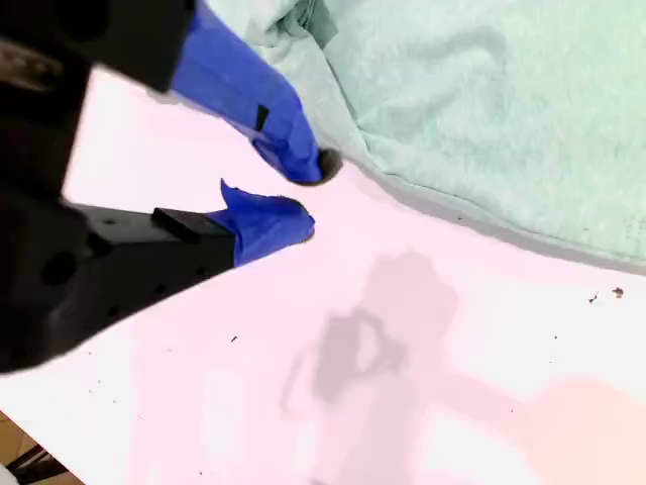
Euclidean the spot at pixel (x=627, y=350)–the spot at pixel (x=584, y=425) (centimetres): 3.0
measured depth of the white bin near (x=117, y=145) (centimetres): Can't see any white bin.
lens-to-tshirt near (x=486, y=101) distance (centimetres): 14.6
